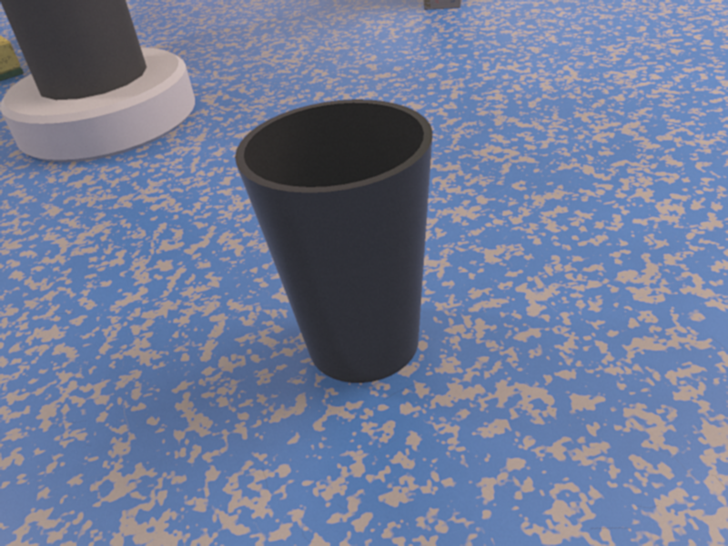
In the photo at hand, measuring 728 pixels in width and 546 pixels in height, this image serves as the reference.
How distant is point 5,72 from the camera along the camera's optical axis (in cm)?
61.0

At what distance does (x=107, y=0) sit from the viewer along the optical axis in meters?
0.436

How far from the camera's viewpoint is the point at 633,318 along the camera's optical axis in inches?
10.84

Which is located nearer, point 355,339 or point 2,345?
point 355,339

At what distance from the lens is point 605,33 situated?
0.539m

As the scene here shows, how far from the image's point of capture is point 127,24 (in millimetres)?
458

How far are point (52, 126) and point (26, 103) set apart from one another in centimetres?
4.1

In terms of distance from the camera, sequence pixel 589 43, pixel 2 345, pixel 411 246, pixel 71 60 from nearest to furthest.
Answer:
pixel 411 246 < pixel 2 345 < pixel 71 60 < pixel 589 43

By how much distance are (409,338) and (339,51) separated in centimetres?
38.7

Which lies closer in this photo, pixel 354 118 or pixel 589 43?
pixel 354 118

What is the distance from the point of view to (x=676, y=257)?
0.304 m

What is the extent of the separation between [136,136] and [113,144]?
16mm

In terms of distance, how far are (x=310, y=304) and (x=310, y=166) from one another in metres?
0.057

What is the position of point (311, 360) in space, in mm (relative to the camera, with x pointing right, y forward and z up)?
(-22, 276, -37)

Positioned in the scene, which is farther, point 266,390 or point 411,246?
point 266,390

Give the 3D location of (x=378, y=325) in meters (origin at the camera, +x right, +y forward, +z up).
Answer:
(0.005, 0.241, -0.019)

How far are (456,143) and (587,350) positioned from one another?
19.3 cm

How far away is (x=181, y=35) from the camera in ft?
2.170

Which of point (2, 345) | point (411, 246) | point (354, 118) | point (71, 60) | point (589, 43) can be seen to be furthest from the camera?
point (589, 43)

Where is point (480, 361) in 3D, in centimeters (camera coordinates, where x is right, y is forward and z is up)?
(4.7, 26.5, -3.6)

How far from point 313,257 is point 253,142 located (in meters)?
0.050

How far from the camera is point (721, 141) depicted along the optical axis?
0.382 meters

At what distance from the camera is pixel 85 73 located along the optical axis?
444 mm
